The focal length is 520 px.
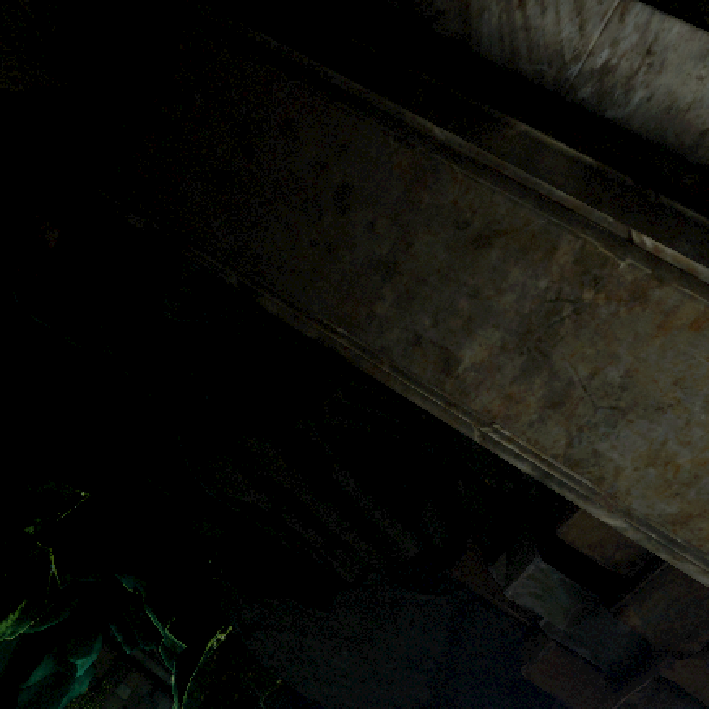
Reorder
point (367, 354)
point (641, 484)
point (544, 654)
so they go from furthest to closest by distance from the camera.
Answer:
point (544, 654) → point (367, 354) → point (641, 484)

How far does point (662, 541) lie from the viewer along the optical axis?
135 centimetres

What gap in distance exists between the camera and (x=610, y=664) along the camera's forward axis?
9.39 feet

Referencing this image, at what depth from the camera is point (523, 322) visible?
1.11 m

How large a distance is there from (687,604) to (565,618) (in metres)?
0.53

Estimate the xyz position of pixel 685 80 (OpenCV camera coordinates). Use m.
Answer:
(0.64, -0.53, 0.93)

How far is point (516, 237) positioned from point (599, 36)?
0.42 metres

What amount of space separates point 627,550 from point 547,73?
2173 millimetres

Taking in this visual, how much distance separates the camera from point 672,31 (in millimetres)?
904

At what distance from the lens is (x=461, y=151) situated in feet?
3.54

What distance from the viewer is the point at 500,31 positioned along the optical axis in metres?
1.01

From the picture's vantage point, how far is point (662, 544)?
54.6 inches

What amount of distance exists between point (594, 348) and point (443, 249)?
38 cm

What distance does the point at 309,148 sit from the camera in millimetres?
1133

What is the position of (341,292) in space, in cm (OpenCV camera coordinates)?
(-3, -16, 125)

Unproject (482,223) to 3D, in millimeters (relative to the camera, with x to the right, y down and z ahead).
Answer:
(271, -282, 1056)

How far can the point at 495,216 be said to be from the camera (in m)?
1.04

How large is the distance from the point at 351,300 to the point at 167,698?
37.5 m

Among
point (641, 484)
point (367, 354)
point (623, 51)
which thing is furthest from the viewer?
point (367, 354)

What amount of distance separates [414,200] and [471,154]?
0.16 meters

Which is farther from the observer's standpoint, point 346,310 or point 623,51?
point 346,310

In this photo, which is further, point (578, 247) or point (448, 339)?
point (448, 339)

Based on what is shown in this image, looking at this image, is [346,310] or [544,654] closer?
[346,310]
